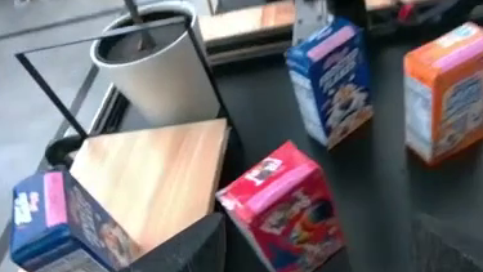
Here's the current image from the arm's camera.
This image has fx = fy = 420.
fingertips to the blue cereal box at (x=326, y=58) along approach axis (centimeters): 32.0
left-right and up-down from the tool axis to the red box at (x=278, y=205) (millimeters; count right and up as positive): (-12, -84)
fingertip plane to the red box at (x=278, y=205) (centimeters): 18.4
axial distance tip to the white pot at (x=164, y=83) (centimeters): 38.0
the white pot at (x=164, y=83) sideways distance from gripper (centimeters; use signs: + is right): -14.4
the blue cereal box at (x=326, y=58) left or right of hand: right
